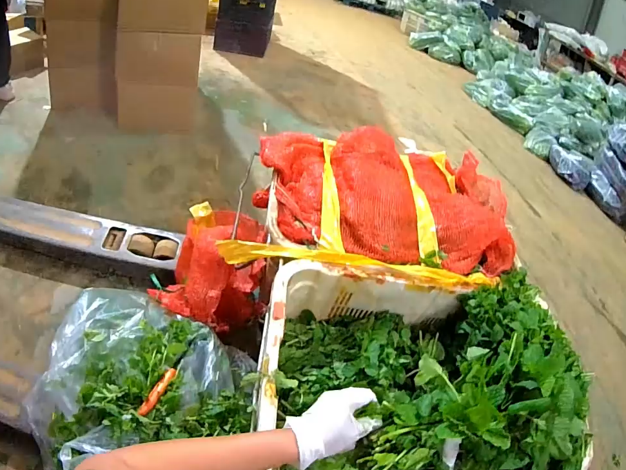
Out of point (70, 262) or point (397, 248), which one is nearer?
point (397, 248)

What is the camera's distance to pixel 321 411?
0.400 m

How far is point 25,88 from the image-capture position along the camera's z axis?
148.4 centimetres

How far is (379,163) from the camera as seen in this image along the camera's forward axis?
101.4 cm

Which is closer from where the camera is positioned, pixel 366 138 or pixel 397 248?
pixel 397 248

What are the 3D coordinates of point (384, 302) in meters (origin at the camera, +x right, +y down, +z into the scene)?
(0.148, 0.138, 0.796)

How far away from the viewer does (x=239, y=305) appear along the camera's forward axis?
3.095 feet

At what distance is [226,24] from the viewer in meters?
2.230

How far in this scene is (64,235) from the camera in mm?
943

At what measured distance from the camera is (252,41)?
2.370 m

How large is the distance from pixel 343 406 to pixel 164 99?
55.02 inches

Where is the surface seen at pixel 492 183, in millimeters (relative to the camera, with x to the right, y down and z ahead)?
(519, -132, 1042)

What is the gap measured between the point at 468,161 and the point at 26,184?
1.464 meters

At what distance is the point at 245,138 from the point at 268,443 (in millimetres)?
1468

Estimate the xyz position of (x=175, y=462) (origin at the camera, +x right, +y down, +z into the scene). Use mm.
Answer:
(-113, 212, 302)

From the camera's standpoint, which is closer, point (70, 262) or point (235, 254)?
point (235, 254)

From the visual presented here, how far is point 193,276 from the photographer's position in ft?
2.685

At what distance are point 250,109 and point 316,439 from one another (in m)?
1.753

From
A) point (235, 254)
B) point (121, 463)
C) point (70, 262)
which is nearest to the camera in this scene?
point (121, 463)

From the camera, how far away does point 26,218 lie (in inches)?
36.46

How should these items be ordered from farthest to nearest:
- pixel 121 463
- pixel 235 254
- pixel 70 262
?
1. pixel 70 262
2. pixel 235 254
3. pixel 121 463

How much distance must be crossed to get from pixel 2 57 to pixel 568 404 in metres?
2.105

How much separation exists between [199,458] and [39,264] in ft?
2.858
